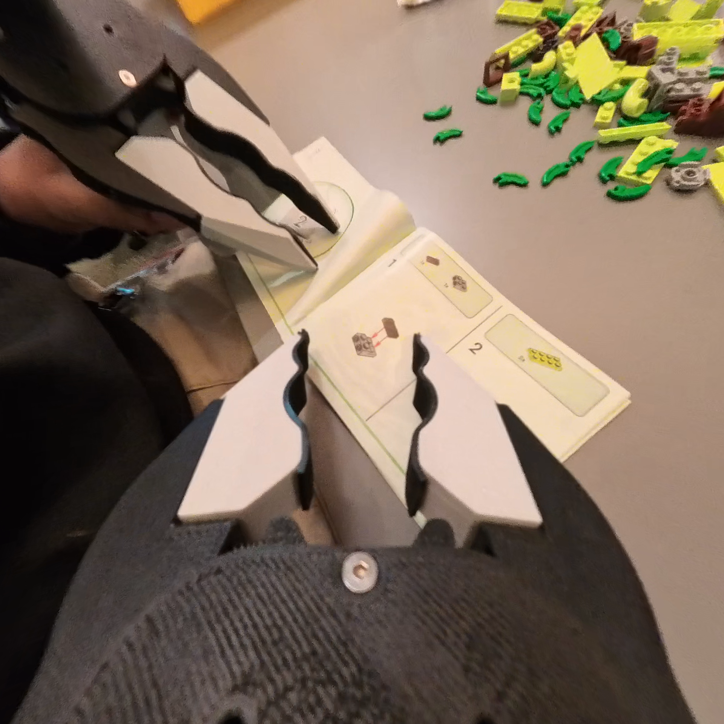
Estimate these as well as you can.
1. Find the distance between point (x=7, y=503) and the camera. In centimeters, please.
10.6 centimeters
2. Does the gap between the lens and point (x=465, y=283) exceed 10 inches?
nope
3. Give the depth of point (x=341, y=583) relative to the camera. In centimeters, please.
4.9 centimeters
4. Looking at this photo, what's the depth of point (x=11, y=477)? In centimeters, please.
10.9 centimeters
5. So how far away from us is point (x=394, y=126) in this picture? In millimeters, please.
223 millimeters
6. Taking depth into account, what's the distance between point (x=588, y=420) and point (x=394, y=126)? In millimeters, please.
230 millimeters
